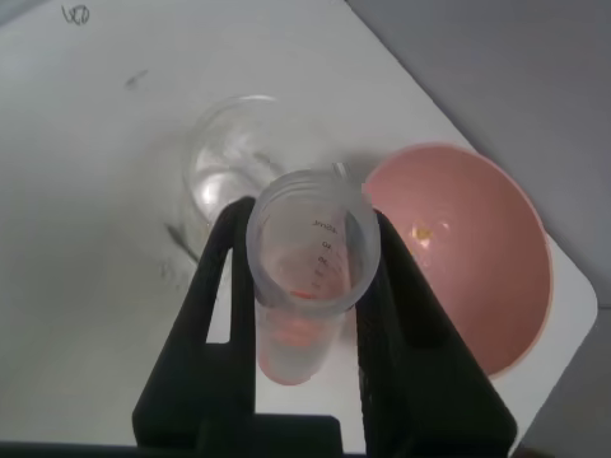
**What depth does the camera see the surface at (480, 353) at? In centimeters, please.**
27.5 cm

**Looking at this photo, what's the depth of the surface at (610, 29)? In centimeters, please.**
26.2 cm

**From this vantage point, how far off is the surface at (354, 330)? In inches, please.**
12.2 in

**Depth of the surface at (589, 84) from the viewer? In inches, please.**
11.4 in

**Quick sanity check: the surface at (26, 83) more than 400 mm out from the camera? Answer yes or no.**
no

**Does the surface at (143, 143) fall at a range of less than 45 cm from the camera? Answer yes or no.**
yes

